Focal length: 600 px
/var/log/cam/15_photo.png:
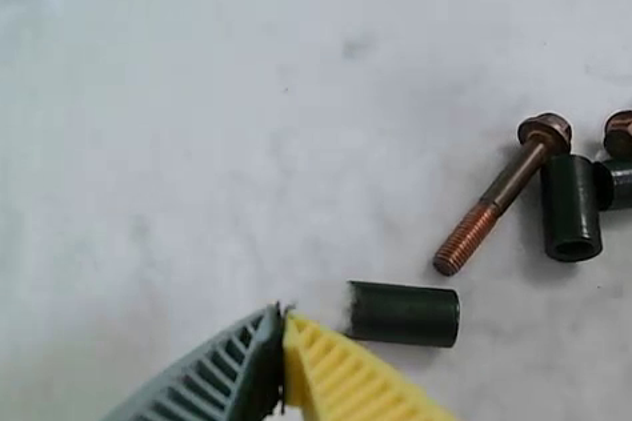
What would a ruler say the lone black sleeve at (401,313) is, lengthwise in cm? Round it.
It's 3 centimeters long.
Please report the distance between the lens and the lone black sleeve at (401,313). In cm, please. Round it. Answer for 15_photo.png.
I'd estimate 18 centimeters.
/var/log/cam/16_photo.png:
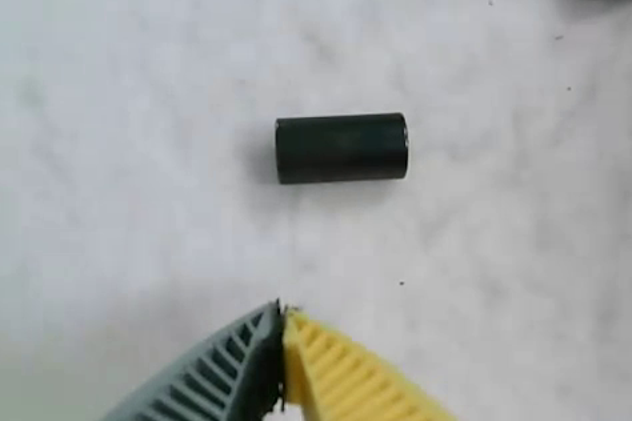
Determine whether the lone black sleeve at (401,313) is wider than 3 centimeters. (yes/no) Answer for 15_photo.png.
no
